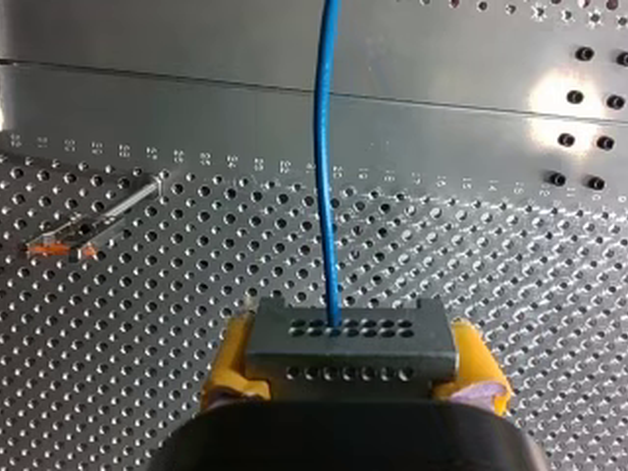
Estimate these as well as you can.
which farther point (x=32, y=218) or point (x=108, y=222) = Point (x=32, y=218)
point (x=536, y=234) range from camera = 45.7 centimeters
point (x=593, y=267) observed depth = 46.3 centimeters
line length point (x=87, y=330) to point (x=32, y=218) = 9.9 centimeters
camera depth of point (x=87, y=330) = 49.5 centimeters
point (x=20, y=342) → point (x=550, y=301) length = 43.7 centimeters
point (x=20, y=342) observed depth = 50.0 centimeters
point (x=550, y=301) camera range = 47.3 centimeters
